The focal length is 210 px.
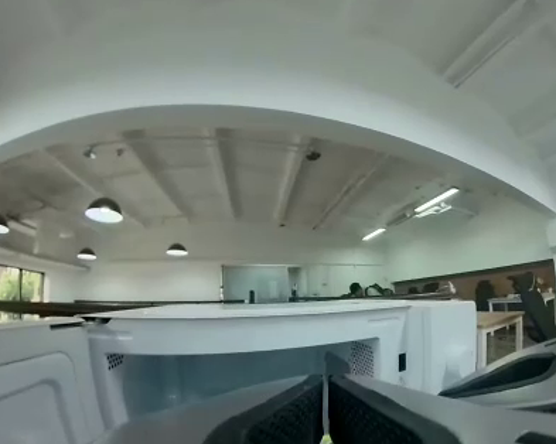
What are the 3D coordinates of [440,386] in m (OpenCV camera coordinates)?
(0.180, 0.182, 0.149)

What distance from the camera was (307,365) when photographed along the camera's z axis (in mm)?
372

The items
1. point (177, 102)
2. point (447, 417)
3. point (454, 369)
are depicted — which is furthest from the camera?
point (177, 102)

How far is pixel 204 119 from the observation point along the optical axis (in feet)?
4.513

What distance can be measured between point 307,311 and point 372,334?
3.20 inches

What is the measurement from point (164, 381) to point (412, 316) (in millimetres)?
418

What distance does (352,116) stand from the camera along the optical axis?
1.404m

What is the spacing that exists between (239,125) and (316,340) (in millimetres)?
1494

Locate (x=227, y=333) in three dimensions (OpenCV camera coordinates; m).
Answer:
(-0.049, 0.097, 0.177)

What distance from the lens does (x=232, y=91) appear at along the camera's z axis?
1.330 meters

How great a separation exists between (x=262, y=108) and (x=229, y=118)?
217 millimetres

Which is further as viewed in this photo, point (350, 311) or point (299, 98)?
point (299, 98)

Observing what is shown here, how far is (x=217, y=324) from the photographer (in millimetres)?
178

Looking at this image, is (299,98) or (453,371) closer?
(453,371)

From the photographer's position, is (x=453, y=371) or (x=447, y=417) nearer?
(x=447, y=417)

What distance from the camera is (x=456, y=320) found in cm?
17.7

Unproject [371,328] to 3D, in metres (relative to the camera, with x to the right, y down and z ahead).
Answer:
(0.099, 0.114, 0.195)

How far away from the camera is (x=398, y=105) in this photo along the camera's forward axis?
4.982 ft

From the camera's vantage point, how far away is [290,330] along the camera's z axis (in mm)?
185

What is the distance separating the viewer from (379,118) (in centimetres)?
144.5

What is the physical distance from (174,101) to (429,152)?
185.2cm

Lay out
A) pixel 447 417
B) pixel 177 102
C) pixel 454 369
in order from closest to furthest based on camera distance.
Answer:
pixel 447 417
pixel 454 369
pixel 177 102

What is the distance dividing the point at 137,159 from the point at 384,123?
3.739m
